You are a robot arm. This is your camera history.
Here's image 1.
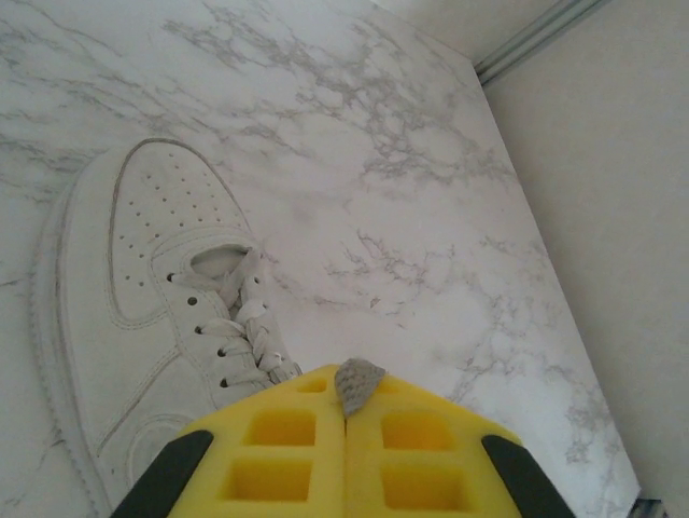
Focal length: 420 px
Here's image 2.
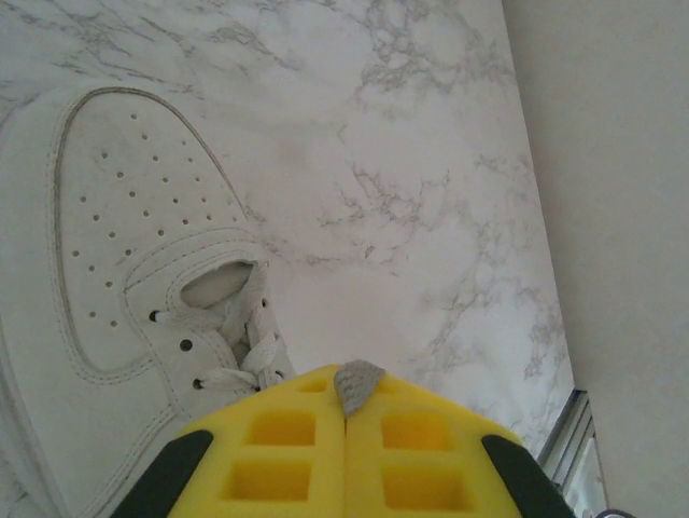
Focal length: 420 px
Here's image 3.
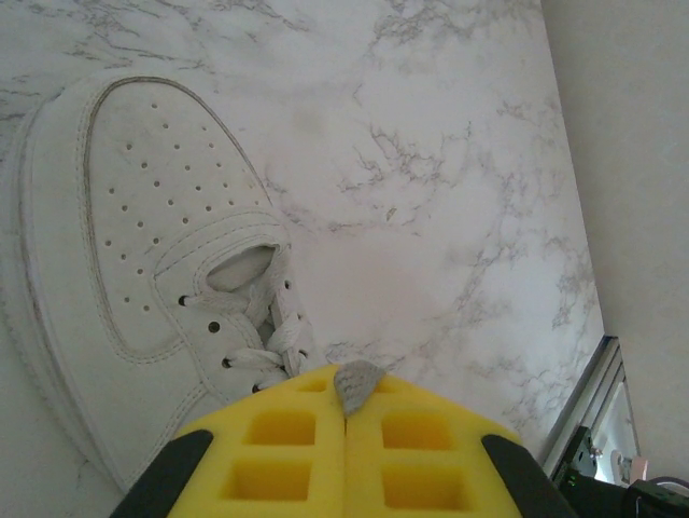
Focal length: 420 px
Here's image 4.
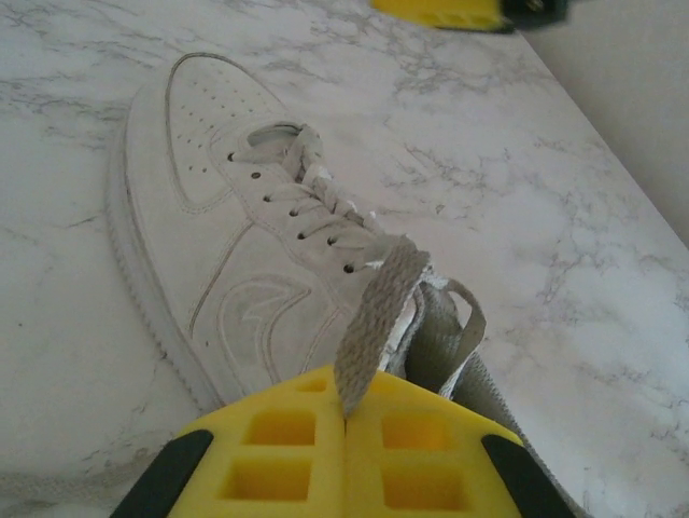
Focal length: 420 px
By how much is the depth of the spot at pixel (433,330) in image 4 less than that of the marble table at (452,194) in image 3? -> 23.8 cm
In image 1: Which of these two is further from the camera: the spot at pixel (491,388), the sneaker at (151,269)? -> The spot at pixel (491,388)
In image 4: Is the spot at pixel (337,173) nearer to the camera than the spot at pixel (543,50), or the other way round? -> The spot at pixel (337,173)
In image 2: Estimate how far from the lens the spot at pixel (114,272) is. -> 13.0 cm
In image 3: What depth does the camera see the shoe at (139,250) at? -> 13.7 cm
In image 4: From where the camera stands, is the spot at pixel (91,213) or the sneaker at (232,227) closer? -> The sneaker at (232,227)
